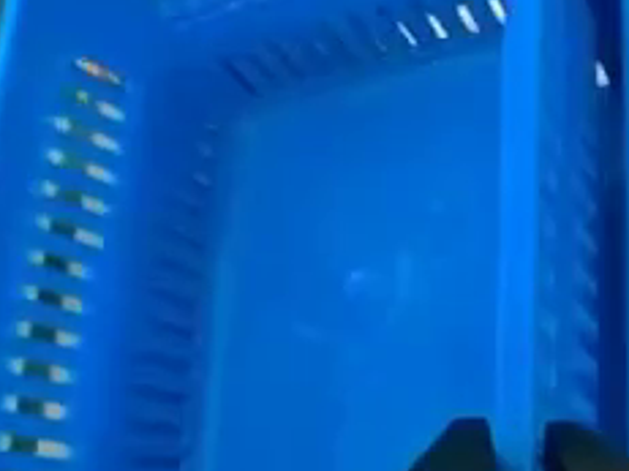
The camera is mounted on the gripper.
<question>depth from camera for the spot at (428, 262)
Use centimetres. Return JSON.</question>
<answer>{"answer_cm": 17.9}</answer>
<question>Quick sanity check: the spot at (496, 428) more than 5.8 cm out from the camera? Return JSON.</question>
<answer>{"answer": true}</answer>
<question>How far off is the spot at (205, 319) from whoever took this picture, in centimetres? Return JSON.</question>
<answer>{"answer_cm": 20.5}</answer>
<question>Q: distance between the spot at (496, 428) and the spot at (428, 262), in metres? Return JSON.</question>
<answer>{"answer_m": 0.085}</answer>
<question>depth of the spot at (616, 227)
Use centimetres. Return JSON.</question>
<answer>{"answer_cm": 13.4}</answer>
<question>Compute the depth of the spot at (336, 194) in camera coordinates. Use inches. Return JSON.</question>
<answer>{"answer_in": 7.8}</answer>
